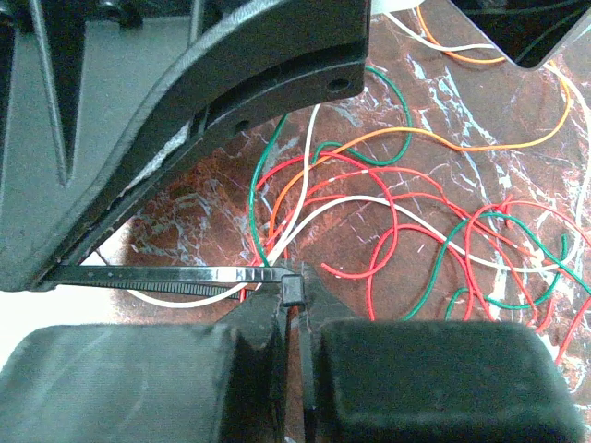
### please estimate depth for the spot at pixel (305, 162)
Measure in centimeters. Roughly is fine. Reply in plain English.
In this image, the depth of the spot at pixel (305, 162) is roughly 18 cm.

### please estimate depth for the spot at pixel (97, 297)
Measure in centimeters. Roughly is fine. Reply in plain English.
In this image, the depth of the spot at pixel (97, 297) is roughly 15 cm.

### please estimate depth for the spot at pixel (65, 158)
Measure in centimeters. Roughly is fine. Reply in plain English.
In this image, the depth of the spot at pixel (65, 158) is roughly 9 cm.

### please estimate depth for the spot at pixel (0, 146)
Measure in centimeters. Roughly is fine. Reply in plain English.
In this image, the depth of the spot at pixel (0, 146) is roughly 9 cm.

### please estimate depth for the spot at pixel (379, 172)
Measure in centimeters. Roughly is fine. Reply in plain English.
In this image, the depth of the spot at pixel (379, 172) is roughly 19 cm.

